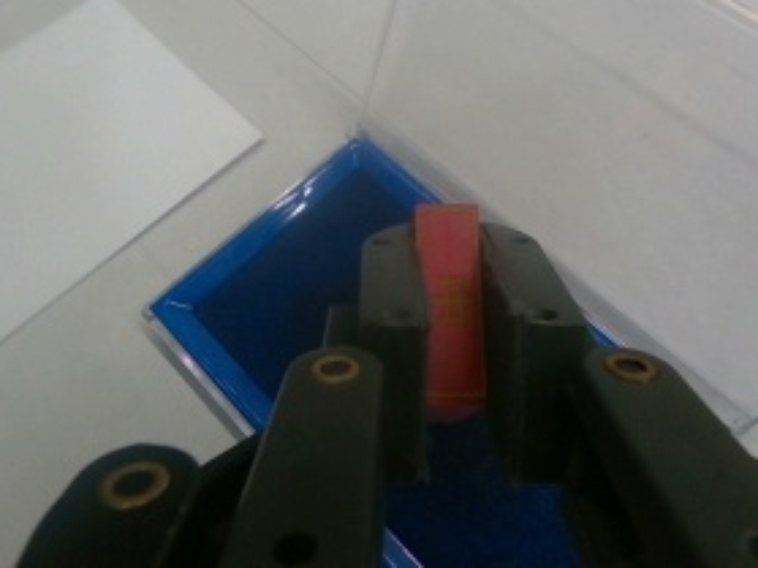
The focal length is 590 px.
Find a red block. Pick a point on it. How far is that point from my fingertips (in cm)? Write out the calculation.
Where the fingertips would meet: at (439, 275), depth: about 11.2 cm
Red block: at (449, 305), depth: about 9.6 cm
Forward = object depth - fingertip depth = 9.6 - 11.2 = -1.6 cm
Right of the fingertips: about 0.0 cm
Down from the fingertips: about 0.4 cm
Straight-line distance = sqrt(forward^2 + right^2 + down^2) = sqrt((-1.6)^2 + 0.0^2 + 0.4^2) = 1.6 cm
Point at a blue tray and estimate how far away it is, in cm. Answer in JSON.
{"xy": [267, 284], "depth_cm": 16.7}
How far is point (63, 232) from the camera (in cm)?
19.3
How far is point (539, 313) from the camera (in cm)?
7.8
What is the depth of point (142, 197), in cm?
19.8
